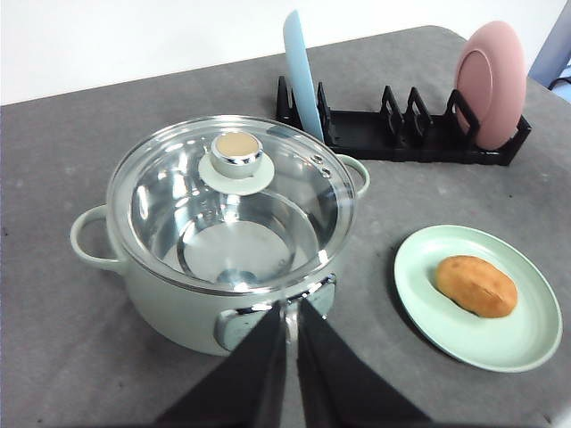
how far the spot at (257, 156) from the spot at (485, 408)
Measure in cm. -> 35cm
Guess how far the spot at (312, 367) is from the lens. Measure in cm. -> 9cm
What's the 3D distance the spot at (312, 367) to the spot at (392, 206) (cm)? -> 55cm
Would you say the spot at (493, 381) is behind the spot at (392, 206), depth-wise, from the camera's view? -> no
